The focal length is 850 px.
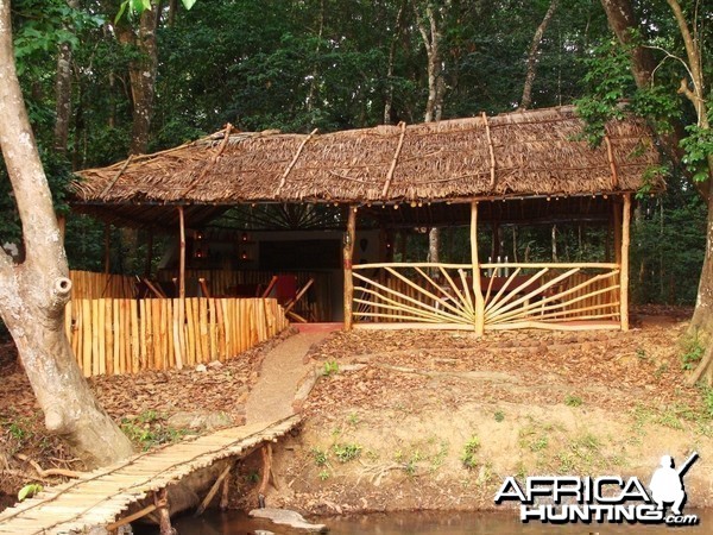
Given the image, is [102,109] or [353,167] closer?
[353,167]

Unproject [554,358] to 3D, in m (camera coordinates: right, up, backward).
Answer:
(2.46, -1.13, -10.59)

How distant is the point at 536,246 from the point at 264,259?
8094 millimetres

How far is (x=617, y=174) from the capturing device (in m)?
11.4

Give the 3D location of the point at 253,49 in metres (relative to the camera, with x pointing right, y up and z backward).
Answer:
(-2.36, 5.00, -19.50)

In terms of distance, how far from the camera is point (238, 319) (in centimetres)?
1149

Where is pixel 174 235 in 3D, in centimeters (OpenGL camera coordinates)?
(-336, 58, -1567)

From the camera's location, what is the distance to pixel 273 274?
16250mm

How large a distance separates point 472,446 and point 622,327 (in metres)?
3.71

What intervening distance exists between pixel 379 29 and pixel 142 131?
7.56 meters

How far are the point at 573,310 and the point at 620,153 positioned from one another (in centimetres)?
228

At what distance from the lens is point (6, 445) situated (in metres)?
8.66

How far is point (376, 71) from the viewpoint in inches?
780

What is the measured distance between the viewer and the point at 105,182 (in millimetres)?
12383

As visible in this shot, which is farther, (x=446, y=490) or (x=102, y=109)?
(x=102, y=109)

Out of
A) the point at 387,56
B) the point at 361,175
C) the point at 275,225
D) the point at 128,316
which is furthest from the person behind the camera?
the point at 387,56

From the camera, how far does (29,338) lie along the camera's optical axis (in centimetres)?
733

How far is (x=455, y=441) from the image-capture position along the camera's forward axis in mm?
8859

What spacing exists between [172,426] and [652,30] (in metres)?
12.8

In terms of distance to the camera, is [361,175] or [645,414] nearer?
[645,414]

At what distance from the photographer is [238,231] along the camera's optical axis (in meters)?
16.3

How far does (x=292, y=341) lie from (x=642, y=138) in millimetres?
5651

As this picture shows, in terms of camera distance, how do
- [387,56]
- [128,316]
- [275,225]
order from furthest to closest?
[387,56] → [275,225] → [128,316]
